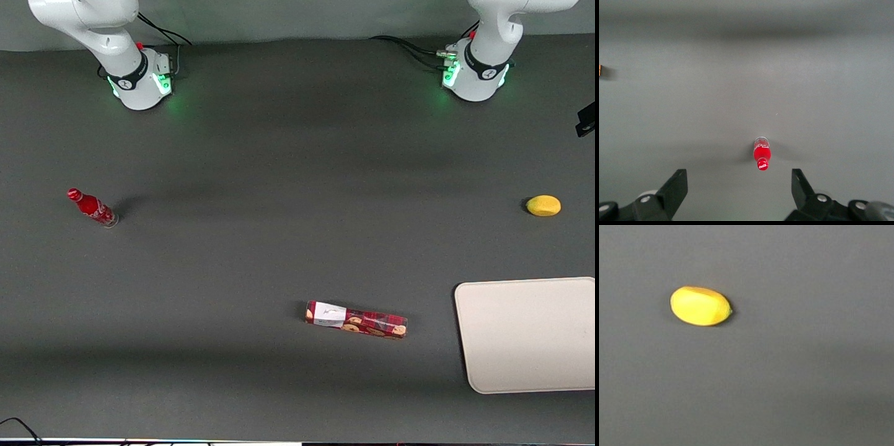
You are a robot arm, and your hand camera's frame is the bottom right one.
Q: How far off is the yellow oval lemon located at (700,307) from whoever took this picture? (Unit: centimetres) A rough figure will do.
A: 58 cm
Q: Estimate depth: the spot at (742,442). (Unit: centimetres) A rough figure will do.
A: 66 cm
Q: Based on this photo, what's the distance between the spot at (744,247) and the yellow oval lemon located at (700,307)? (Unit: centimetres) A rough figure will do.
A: 10 cm
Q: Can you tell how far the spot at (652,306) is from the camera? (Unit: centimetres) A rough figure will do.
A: 61 cm
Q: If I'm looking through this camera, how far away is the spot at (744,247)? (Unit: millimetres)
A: 570 mm
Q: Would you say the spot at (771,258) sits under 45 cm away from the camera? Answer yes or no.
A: no
